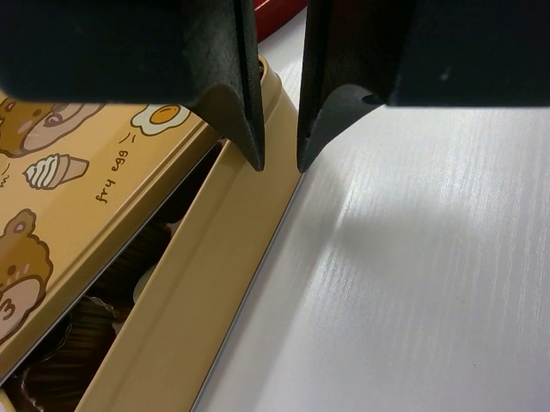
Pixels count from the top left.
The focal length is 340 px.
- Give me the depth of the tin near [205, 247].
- The camera is separated from the tin near [205, 247] by 13.8 cm.
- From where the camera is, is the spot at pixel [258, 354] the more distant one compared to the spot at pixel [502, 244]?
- Yes
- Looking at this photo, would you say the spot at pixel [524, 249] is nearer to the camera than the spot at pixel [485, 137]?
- Yes
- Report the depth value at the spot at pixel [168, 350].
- From where the picture was taken, the spot at pixel [168, 350] is about 13.3 cm away.
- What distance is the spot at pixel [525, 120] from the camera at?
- By my estimate, the spot at pixel [525, 120] is 14.4 cm from the camera.
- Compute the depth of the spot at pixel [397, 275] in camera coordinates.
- The spot at pixel [397, 275] appears at a camera distance of 13.9 cm.
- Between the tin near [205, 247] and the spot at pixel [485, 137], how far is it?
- The distance of the spot at pixel [485, 137] from the tin near [205, 247] is about 13.1 cm.
